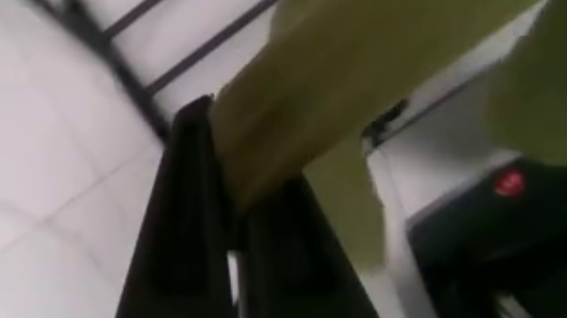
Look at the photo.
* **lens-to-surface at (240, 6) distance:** 105 cm
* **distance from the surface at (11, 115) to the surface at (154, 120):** 30 cm
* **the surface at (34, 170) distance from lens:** 102 cm
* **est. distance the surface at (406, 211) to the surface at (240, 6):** 51 cm
